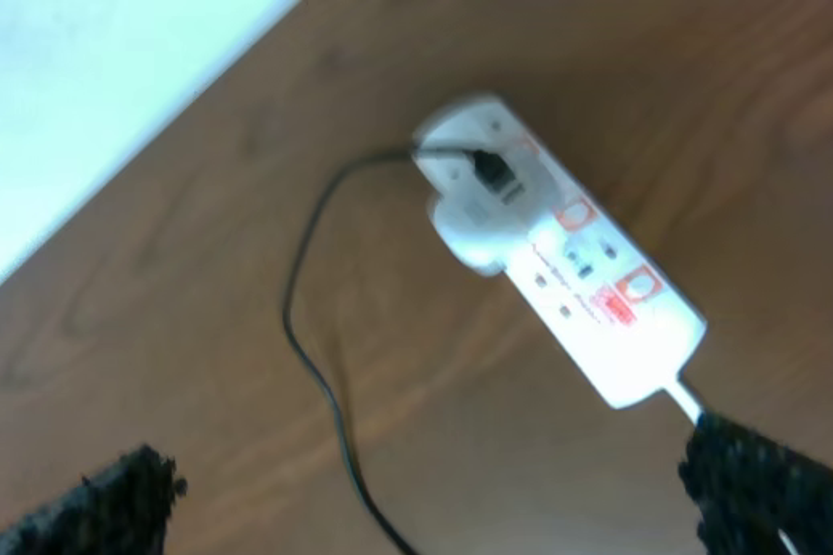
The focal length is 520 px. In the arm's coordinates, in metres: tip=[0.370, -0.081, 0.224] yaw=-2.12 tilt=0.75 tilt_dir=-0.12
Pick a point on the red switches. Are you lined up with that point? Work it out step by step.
Red switches: at (620, 303)
Going straight down, the gripper lands at: (549, 433)
Error right in the picture ≈ 0.044 m
Error up in the picture ≈ 0.069 m
Picture right, in the arm's axes = (cos(yaw), sin(yaw)) = (cos(-2.12), sin(-2.12)) = (-0.522, -0.853)
Picture up, in the arm's axes = (-sin(yaw), cos(yaw)) = (0.853, -0.522)
Move = error right × picture right + error up × picture up = 0.044 × (-0.522, -0.853) + 0.069 × (0.853, -0.522) = (0.036, -0.074) m
New position = tip + move = (0.370, -0.081) + (0.036, -0.074) = (0.406, -0.155) m
Distance to move = √(0.036² + (-0.074)²) = 0.082 m
Lined up (within 0.02 m)? 0.082 ≥ 0.02, so no
